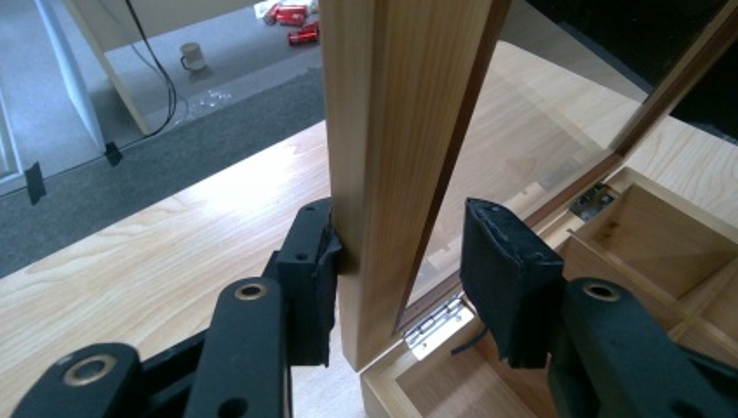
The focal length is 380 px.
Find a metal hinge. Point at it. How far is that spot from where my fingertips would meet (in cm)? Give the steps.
Where the fingertips would meet: pixel (401, 234), depth ≈ 11.4 cm
Metal hinge: pixel (451, 316), depth ≈ 19.7 cm
Forward = object depth − fingertip depth = 19.7 − 11.4 = 8.3 cm
Right of the fingertips ≈ 3.4 cm
Down from the fingertips ≈ 4.8 cm
Total distance = √(forward² + right² + down²) = √(8.3² + 3.4² + 4.8²) = 10.2 cm
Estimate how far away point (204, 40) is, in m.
1.913
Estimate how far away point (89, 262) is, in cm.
31.0
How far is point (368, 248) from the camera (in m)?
0.083
